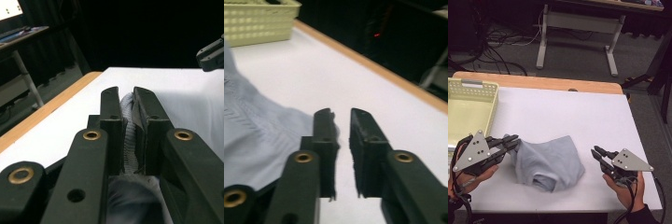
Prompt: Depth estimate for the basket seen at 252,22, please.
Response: 15 inches

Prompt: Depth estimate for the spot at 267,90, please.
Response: 13 inches

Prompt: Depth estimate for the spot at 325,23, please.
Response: 65 inches

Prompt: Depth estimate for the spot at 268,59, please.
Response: 16 inches

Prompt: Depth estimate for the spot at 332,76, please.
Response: 16 inches

